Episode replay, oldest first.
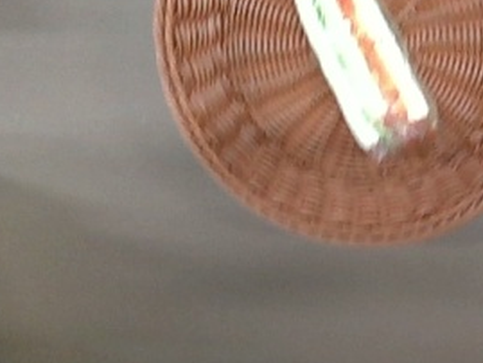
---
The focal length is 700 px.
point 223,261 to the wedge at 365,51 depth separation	16 centimetres.
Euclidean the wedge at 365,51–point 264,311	27 centimetres.
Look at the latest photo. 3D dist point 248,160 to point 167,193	10 centimetres.
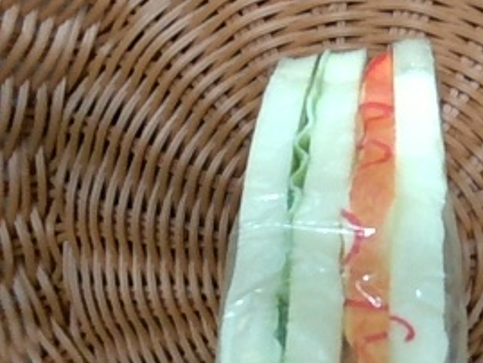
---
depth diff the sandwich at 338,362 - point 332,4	-8 centimetres.
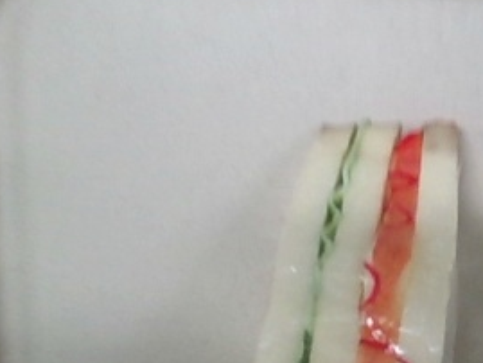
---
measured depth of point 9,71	27 centimetres.
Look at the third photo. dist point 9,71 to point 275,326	15 centimetres.
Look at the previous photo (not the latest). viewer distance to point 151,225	24 centimetres.
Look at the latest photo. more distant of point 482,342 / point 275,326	Point 482,342.
